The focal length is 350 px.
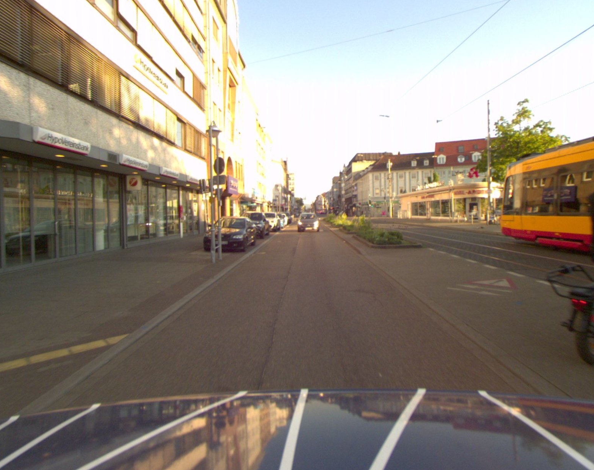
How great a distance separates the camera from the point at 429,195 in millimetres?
44378

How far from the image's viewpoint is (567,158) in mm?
10258

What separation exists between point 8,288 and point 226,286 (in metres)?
4.58

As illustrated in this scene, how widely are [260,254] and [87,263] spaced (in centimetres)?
600

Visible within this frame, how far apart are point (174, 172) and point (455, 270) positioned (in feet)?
47.5

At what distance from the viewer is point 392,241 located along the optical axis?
13177mm

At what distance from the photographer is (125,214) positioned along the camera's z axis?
14065mm

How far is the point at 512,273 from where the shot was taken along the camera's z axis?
7.88 metres

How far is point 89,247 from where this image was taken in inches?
486

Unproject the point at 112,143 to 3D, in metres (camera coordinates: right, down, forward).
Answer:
(-6.51, -3.26, 12.23)

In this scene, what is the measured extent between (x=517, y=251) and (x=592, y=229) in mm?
9917

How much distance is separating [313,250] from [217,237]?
14.9ft

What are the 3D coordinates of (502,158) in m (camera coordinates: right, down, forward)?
(17.58, -6.58, 28.83)

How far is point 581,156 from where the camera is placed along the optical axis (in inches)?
382

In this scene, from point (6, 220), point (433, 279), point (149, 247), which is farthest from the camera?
point (149, 247)

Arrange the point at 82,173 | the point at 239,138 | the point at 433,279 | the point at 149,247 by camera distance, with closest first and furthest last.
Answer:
the point at 433,279 < the point at 82,173 < the point at 149,247 < the point at 239,138

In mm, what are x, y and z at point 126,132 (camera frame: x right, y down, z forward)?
(-6500, -3947, 13236)

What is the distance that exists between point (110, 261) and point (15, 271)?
277cm

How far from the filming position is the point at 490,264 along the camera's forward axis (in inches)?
369

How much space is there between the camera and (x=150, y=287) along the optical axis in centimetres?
800

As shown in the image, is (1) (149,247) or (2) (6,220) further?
(1) (149,247)

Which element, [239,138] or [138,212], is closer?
[138,212]

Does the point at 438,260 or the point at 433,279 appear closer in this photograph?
the point at 433,279
